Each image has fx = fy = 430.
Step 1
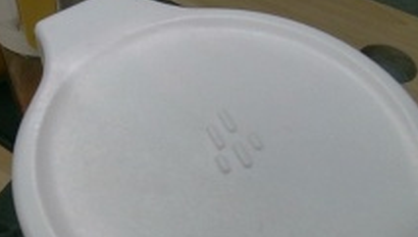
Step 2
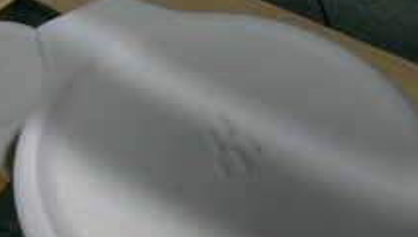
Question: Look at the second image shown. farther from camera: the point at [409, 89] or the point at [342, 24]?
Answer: point at [342, 24]

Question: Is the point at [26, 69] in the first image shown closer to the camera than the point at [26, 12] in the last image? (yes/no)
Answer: Yes

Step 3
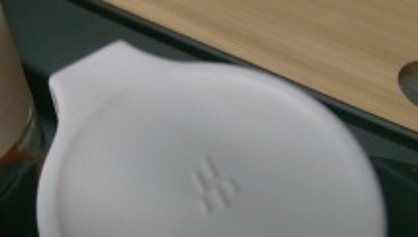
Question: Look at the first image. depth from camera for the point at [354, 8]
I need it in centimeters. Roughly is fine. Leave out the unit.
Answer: 44

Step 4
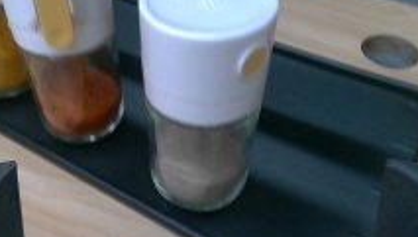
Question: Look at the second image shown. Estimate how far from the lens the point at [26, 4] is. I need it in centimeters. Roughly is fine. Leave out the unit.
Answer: 37

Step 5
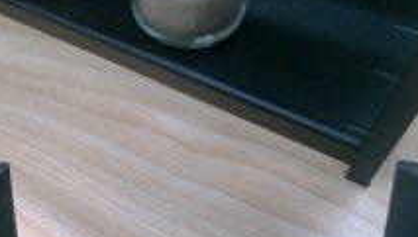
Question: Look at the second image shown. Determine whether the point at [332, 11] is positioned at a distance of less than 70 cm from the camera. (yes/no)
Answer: No

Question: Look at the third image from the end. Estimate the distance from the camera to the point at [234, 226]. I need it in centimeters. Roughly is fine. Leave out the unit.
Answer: 7

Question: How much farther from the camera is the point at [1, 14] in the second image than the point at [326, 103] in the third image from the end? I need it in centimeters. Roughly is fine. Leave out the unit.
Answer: 10

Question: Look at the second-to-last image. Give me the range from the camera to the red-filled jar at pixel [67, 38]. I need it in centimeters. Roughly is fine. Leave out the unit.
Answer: 21

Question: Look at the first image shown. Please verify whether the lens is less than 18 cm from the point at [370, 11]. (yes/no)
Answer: No

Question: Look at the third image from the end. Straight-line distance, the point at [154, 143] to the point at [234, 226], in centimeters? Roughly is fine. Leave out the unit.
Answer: 2

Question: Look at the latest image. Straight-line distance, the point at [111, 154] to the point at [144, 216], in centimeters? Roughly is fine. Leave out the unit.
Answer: 4

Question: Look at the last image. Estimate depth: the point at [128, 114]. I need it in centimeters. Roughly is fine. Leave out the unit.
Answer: 21

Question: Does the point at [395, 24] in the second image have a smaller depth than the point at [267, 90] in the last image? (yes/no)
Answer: No

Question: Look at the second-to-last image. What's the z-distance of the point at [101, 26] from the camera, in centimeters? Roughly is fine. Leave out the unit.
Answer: 24

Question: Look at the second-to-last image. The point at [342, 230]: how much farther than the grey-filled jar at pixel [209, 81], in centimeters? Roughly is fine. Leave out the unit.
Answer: 8

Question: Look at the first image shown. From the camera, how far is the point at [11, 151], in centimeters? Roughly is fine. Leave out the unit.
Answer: 27

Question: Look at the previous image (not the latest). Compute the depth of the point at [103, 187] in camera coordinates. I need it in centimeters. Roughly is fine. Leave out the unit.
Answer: 27

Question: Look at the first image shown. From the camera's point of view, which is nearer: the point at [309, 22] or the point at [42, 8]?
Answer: point at [42, 8]

